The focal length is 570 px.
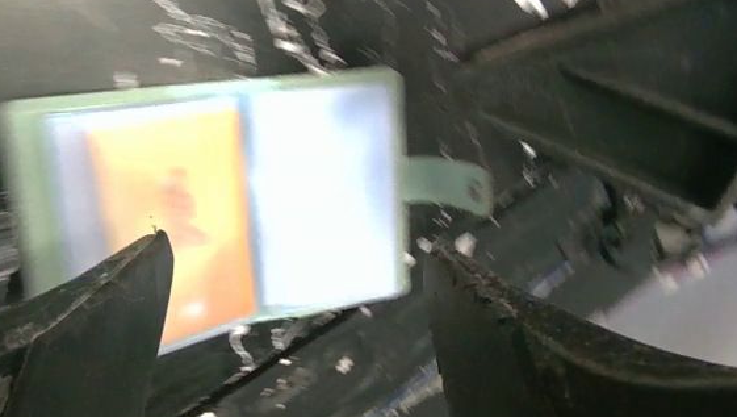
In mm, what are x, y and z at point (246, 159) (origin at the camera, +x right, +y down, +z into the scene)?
(-48, -19, 217)

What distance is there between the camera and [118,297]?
106 millimetres

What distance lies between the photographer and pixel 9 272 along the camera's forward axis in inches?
7.24

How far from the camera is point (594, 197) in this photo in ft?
1.290

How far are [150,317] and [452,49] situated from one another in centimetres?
21.2

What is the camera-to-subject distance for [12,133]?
0.574ft

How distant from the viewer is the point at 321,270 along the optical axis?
24.9 cm

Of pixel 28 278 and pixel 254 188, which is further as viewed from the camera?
pixel 254 188

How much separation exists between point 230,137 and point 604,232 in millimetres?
293

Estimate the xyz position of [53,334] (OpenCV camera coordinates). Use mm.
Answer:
(-47, 19, 80)

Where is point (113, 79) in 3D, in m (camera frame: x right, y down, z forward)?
(-0.091, -0.046, 0.191)

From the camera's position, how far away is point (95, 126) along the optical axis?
0.187 meters

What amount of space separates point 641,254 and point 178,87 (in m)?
0.371

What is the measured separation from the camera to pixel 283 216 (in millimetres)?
232

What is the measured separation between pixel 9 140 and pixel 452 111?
8.04 inches

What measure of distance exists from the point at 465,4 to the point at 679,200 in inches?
6.51

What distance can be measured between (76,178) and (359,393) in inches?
7.23

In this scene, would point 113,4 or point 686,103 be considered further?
point 113,4

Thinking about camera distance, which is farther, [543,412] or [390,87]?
[390,87]

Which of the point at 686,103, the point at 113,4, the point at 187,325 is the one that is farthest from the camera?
the point at 187,325

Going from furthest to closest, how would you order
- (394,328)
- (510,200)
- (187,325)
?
1. (510,200)
2. (394,328)
3. (187,325)

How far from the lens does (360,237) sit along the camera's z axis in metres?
0.257

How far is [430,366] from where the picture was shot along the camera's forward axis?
0.331 m
